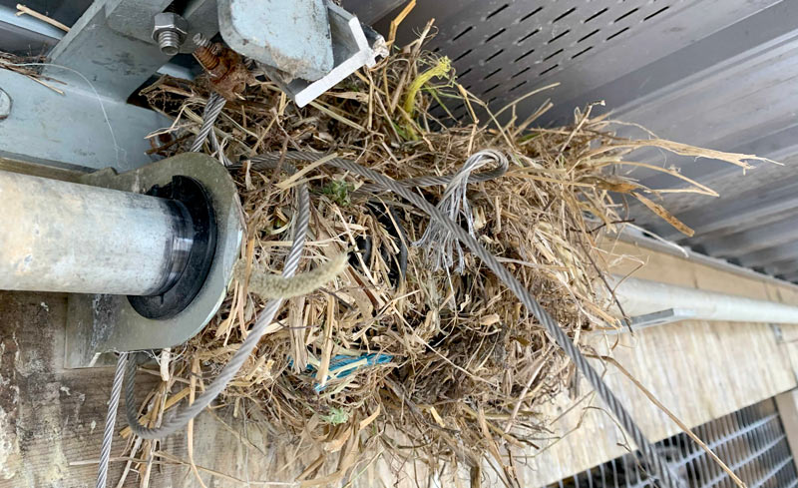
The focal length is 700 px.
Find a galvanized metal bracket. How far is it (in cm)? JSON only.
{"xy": [115, 310], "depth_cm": 29.5}
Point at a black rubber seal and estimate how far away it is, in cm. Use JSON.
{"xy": [197, 254], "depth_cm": 27.3}
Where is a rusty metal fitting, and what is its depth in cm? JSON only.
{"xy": [221, 67], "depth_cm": 29.1}
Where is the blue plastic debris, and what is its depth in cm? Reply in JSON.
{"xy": [344, 362], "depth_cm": 32.1}
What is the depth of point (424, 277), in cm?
35.5
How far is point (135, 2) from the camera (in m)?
0.277
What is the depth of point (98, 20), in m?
0.294
